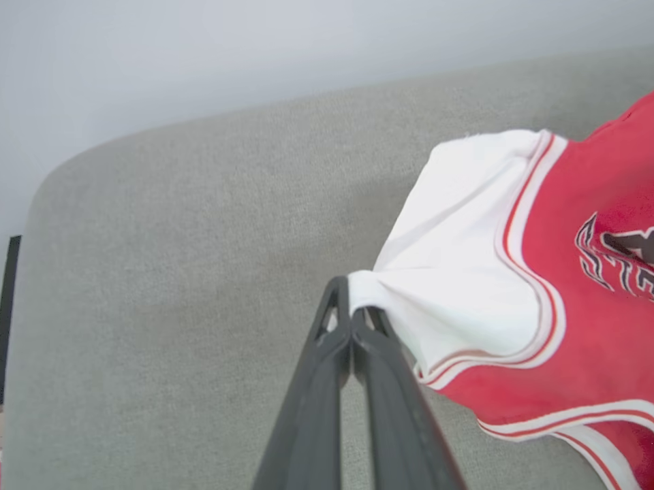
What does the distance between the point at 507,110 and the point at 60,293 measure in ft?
1.482

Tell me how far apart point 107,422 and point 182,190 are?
0.647 feet

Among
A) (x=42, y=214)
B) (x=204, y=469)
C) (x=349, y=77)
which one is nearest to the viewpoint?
(x=204, y=469)

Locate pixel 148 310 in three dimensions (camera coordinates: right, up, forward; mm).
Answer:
(-145, -53, 285)

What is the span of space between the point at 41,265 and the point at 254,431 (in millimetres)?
242

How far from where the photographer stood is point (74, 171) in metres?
0.344

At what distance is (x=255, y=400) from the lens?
0.829ft

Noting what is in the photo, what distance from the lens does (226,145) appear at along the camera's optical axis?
0.339 meters

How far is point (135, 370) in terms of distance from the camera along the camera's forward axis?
0.880 feet

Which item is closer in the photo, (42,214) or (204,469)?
(204,469)

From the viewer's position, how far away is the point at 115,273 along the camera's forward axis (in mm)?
300

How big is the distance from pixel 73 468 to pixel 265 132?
31.4cm

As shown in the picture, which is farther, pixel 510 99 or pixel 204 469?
pixel 510 99

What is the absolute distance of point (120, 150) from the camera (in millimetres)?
351

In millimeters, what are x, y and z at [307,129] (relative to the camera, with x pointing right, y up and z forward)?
(-19, 118, 338)

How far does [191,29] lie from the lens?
0.406 m

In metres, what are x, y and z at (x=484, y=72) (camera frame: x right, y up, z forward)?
(0.176, 0.195, 0.354)

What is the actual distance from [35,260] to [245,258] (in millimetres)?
194

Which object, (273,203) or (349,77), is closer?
(273,203)

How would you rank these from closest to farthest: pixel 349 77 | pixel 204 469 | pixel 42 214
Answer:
pixel 204 469
pixel 42 214
pixel 349 77

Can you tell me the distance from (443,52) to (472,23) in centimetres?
5.0

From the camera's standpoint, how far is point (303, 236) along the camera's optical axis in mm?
296

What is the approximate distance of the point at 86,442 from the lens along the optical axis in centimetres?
25.2
